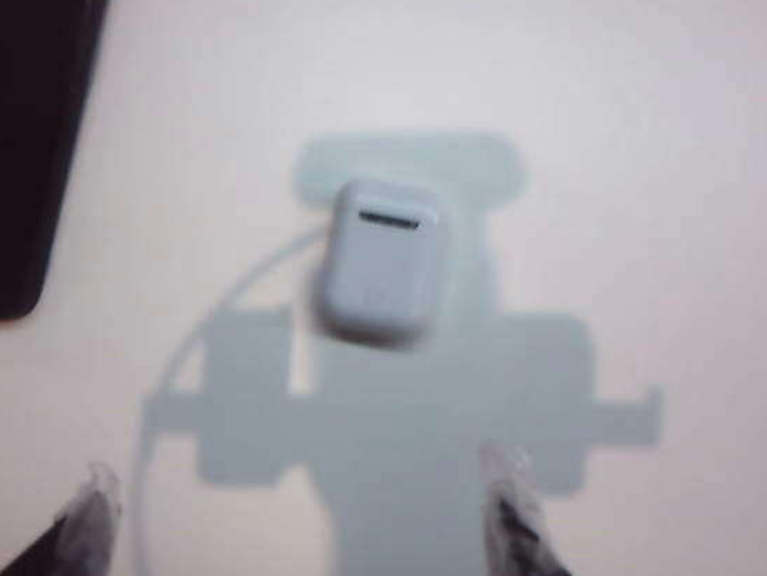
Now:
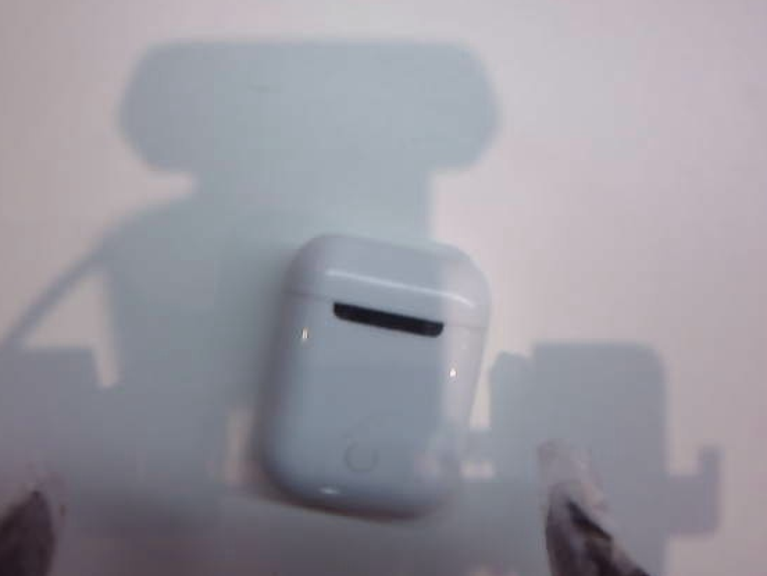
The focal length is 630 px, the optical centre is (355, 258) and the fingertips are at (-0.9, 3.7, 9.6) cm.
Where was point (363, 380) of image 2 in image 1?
[374, 253]
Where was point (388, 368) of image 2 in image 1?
[388, 247]
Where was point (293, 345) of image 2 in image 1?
[338, 236]
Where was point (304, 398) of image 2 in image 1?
[343, 264]
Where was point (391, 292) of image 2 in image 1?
[390, 205]
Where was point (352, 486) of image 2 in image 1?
[368, 314]
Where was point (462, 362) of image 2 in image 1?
[429, 245]
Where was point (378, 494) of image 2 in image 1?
[382, 319]
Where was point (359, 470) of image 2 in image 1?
[372, 304]
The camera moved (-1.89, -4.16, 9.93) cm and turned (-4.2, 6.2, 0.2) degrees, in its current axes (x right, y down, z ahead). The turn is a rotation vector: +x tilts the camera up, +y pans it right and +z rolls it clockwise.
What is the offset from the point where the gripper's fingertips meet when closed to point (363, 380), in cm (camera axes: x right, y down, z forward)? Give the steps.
Match in image 1: (374, 253)
Lens distortion: small
Without the rotation = (374, 253) rotated by (4.2, -6.2, -0.2) degrees = (306, 207)
Parallax in y = 207 − 380 = -173 px
Pixels from centre = 207 − 258 = -51 px
Depth = (focal length × move down − pixels from centre × move ahead) / parallax = (630 × (-4.16) − (-51) × 9.93) / (-173) = (-2620.8 − (-506.43)) / (-173) = -2114.37 / (-173) = 12.2 cm
Right of the camera = (x − centre x) × depth / focal length = (363 − 355) × 12.2 / 630 = 0.2 cm
Down from the camera = (y − centre y) × depth / focal length = (380 − 258) × 12.2 / 630 = 2.4 cm
Offset = (right, down, depth) − fingertips = (0.2, 2.4, 12.2) − (-0.9, 3.7, 9.6) = (1.1, -1.3, 2.6) cm
Between the fingers? no
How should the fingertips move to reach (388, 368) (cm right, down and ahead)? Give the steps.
Match in image 1: (388, 247)
Lens distortion: small
Without the rotation = (388, 247) rotated by (4.2, -6.2, -0.2) degrees = (320, 201)
Parallax in y = 201 − 368 = -167 px
Pixels from centre = 201 − 258 = -57 px
Depth = (focal length × move down − pixels from centre × move ahead) / parallax = (630 × (-4.16) − (-57) × 9.93) / (-167) = (-2620.8 − (-566.01)) / (-167) = -2054.79 / (-167) = 12.3 cm
Right of the camera = (x − centre x) × depth / focal length = (388 − 355) × 12.3 / 630 = 0.6 cm
Down from the camera = (y − centre y) × depth / focal length = (368 − 258) × 12.3 / 630 = 2.1 cm
Offset = (right, down, depth) − fingertips = (0.6, 2.1, 12.3) − (-0.9, 3.7, 9.6) = (1.5, -1.6, 2.7) cm
Between the fingers? no
